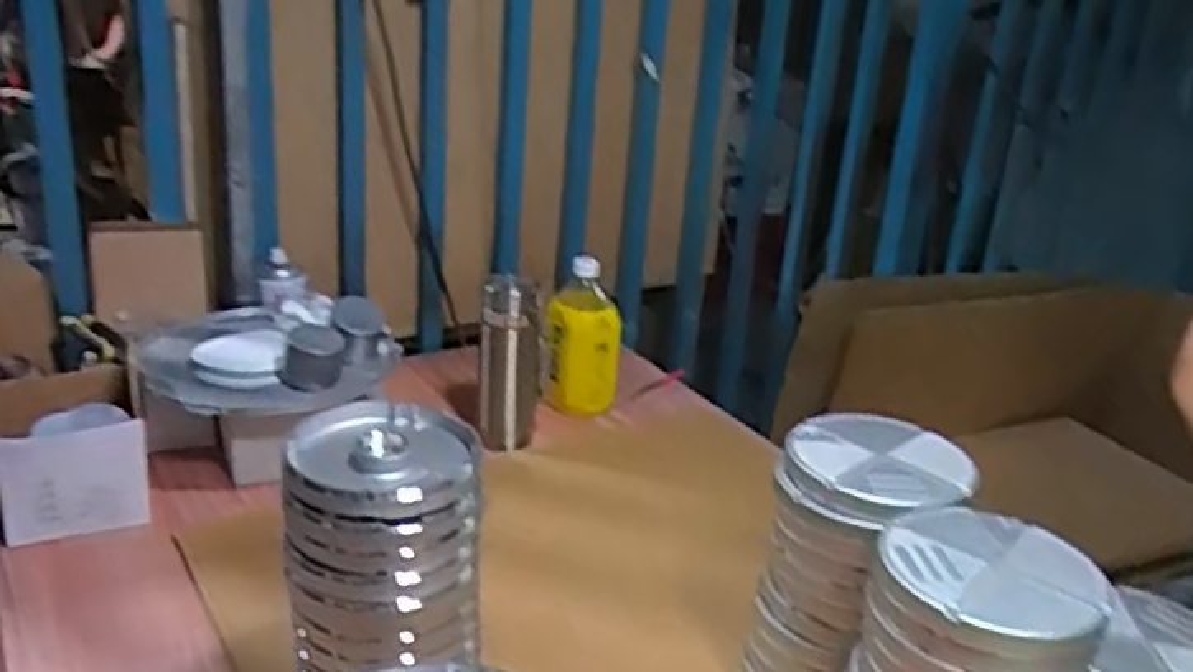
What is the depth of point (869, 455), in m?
0.780
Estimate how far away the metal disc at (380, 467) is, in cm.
74.6
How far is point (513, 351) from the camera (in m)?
1.194
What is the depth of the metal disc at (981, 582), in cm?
65.4
